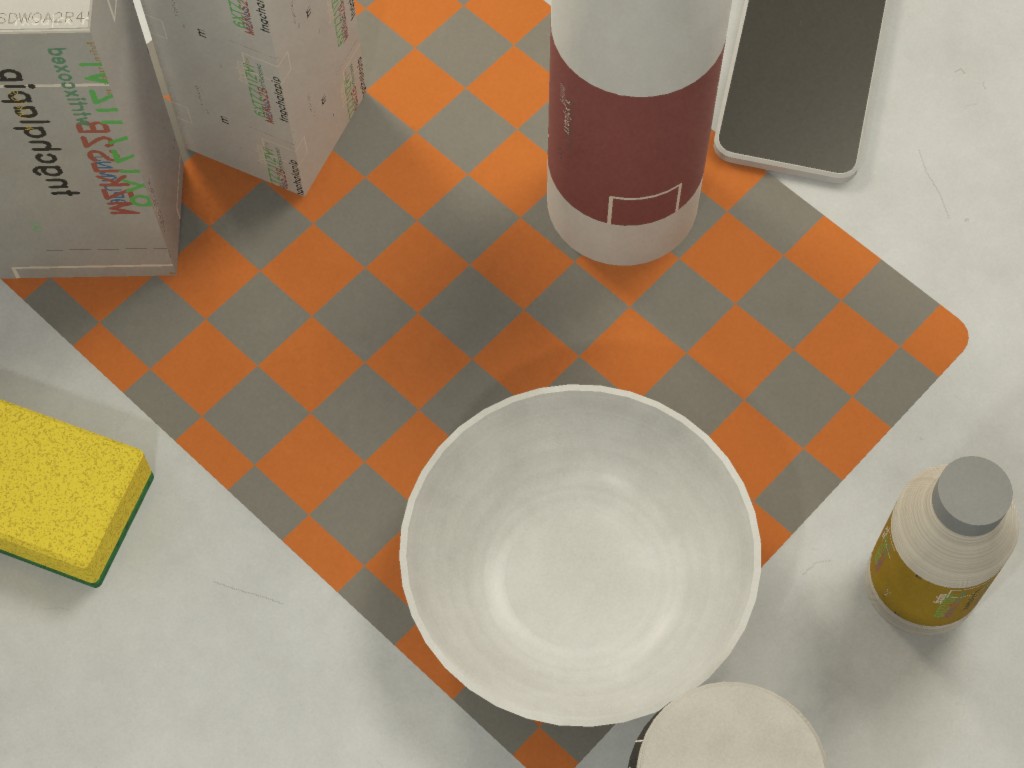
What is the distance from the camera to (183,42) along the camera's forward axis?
0.868 meters

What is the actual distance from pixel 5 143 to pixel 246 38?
0.375 ft

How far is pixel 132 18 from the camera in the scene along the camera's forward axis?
0.834 m

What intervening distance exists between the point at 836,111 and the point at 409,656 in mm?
354

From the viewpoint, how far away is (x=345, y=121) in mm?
966

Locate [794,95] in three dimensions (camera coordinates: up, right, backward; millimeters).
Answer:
(147, 144, -967)

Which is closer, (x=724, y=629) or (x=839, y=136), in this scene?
(x=724, y=629)

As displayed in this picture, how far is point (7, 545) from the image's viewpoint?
0.856 metres

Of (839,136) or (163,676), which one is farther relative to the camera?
(839,136)

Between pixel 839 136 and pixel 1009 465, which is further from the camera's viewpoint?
pixel 839 136

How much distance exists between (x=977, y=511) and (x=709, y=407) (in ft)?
0.577

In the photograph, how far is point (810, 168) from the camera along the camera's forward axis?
95.0 centimetres

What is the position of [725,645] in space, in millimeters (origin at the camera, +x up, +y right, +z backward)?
(-112, 91, -811)

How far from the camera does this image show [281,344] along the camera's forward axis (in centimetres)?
91.9

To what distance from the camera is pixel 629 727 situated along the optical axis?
2.755ft

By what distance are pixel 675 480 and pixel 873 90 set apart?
0.825 feet

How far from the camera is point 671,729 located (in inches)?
28.53

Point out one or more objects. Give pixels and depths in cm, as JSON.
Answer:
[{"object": "bowl", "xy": [580, 555], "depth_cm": 86.9}]
